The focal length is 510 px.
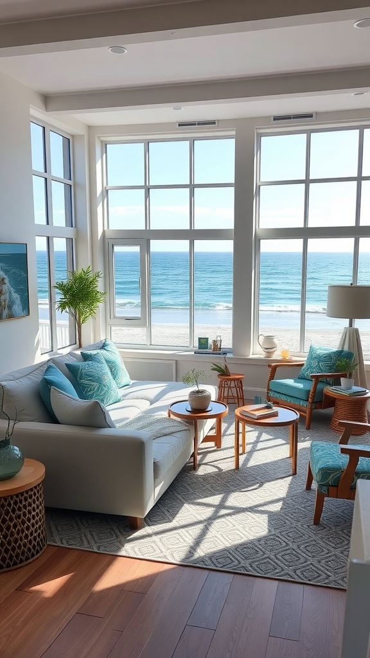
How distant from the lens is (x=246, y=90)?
208 inches

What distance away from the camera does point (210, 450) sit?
16.2 ft

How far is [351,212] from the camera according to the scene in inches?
255

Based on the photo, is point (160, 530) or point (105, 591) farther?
point (160, 530)

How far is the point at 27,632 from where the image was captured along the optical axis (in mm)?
2471

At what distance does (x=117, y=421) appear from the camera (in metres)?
4.39

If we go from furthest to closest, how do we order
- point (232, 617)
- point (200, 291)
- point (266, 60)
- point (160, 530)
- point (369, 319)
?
point (200, 291)
point (369, 319)
point (266, 60)
point (160, 530)
point (232, 617)

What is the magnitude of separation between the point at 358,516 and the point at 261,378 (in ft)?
16.6

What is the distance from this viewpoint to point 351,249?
21.5 feet

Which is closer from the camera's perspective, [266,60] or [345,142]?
[266,60]

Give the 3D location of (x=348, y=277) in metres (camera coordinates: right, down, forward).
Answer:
(2.13, -0.67, 6.62)

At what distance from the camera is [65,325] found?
6.80 m

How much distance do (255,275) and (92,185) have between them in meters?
2.58

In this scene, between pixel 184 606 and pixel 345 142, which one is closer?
pixel 184 606

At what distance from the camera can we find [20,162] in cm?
537

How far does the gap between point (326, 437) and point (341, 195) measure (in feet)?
10.3

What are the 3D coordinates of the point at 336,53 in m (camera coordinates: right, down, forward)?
(1.36, -2.47, 4.55)

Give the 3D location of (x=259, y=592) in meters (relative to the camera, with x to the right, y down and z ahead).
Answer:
(0.40, 1.44, 2.77)

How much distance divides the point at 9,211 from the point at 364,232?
13.9 ft

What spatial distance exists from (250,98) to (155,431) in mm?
3568

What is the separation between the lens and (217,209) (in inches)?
277

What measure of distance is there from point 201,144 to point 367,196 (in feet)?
7.58

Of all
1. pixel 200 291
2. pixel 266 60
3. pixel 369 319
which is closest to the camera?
pixel 266 60
